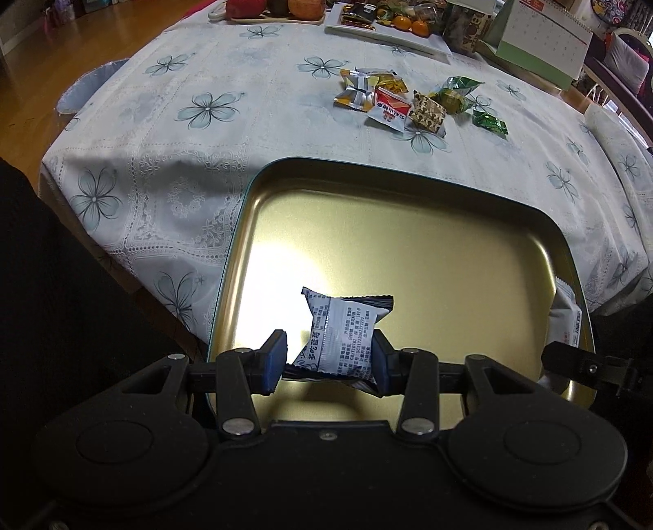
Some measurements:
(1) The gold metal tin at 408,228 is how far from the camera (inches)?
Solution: about 10.1 inches
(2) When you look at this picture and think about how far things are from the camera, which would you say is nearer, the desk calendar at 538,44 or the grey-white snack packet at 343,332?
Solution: the grey-white snack packet
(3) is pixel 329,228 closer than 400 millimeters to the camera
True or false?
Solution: true
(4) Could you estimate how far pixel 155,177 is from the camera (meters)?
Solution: about 0.277 meters
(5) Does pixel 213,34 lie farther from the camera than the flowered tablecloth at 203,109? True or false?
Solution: true
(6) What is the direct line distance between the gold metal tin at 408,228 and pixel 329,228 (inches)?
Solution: about 2.7 inches
